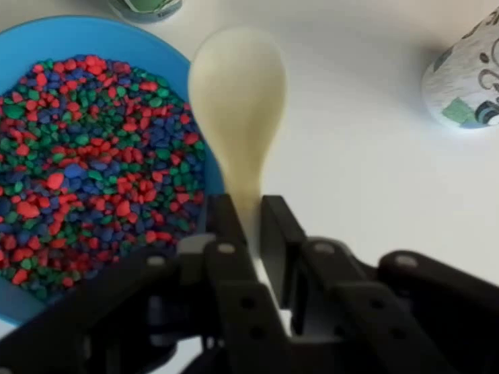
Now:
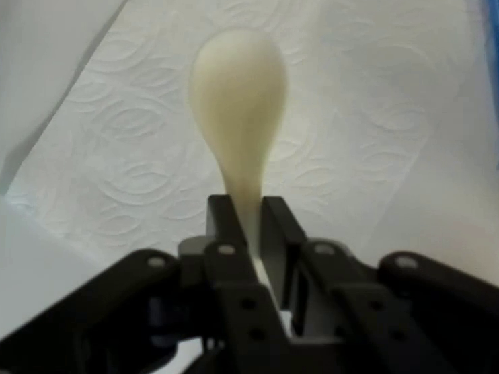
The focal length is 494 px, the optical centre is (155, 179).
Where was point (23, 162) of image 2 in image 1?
out of view
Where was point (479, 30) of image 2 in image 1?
out of view
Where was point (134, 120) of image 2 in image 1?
out of view
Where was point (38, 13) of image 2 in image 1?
out of view
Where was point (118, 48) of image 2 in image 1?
out of view
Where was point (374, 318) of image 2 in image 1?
on the gripper
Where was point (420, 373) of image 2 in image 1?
on the gripper
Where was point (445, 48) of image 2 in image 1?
out of view
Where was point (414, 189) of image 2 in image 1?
out of view
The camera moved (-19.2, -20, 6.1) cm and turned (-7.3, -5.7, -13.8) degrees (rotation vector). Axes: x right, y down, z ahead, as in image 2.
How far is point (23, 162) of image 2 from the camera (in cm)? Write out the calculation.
Same point in image 1: out of view, so can't triangulate
Depth ≈ 26.2 cm
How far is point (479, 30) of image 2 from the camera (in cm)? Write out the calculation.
Same point in image 1: out of view, so can't triangulate
Depth ≈ 27.4 cm
